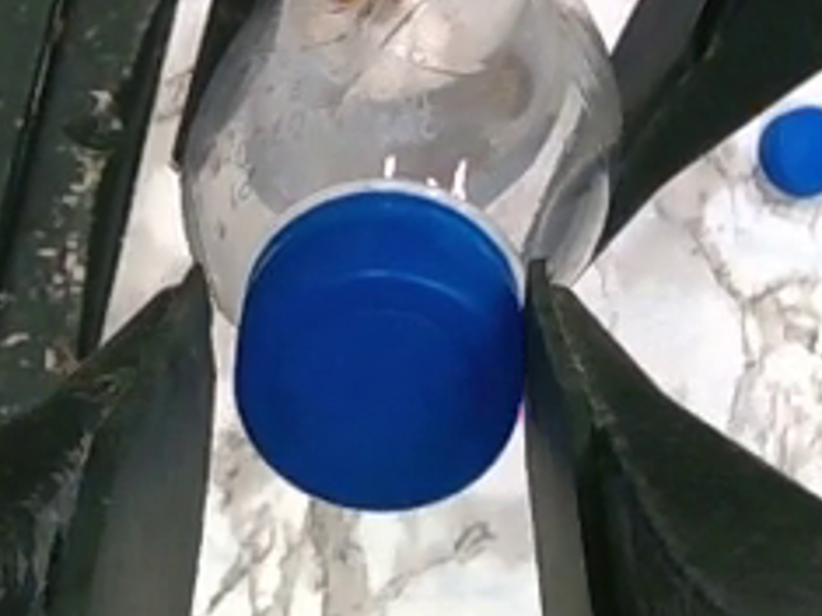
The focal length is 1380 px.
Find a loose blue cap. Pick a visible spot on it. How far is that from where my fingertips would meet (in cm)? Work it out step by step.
Where the fingertips would meet: at (365, 319), depth ~ 14.9 cm
Loose blue cap: at (806, 152), depth ~ 45.9 cm
Forward = object depth - fingertip depth = 45.9 - 14.9 = 31.0 cm
Right of the fingertips ~ 13.5 cm
Down from the fingertips ~ -1.5 cm
Distance = sqrt(forward**2 + right**2 + down**2) = sqrt(31.0**2 + 13.5**2 + (-1.5)**2) = 33.8 cm
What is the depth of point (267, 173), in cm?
16.6
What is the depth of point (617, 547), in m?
0.086
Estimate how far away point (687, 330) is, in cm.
45.1
